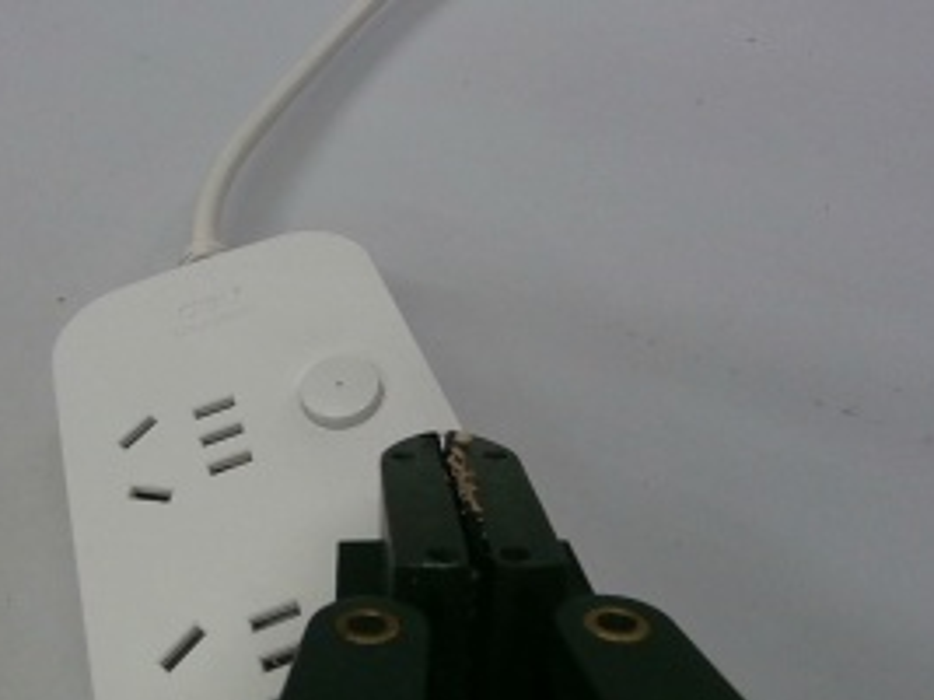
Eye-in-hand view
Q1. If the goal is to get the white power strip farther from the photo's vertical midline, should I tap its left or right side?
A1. right

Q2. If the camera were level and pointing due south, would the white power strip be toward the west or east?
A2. east

